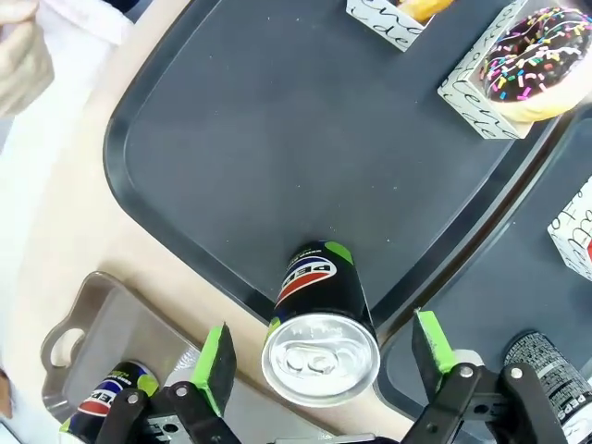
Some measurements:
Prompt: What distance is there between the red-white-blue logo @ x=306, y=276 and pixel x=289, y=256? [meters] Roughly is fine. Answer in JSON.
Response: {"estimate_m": 0.08}

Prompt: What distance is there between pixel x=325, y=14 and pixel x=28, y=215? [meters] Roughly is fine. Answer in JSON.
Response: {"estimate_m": 0.32}

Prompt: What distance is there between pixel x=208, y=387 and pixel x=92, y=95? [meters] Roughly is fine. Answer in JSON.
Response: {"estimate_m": 0.25}

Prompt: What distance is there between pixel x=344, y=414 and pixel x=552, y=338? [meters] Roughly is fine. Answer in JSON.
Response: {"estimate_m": 0.22}

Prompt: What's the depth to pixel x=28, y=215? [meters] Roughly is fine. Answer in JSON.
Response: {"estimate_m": 0.25}

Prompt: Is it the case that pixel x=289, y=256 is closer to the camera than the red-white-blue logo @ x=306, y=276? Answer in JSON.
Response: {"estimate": false}

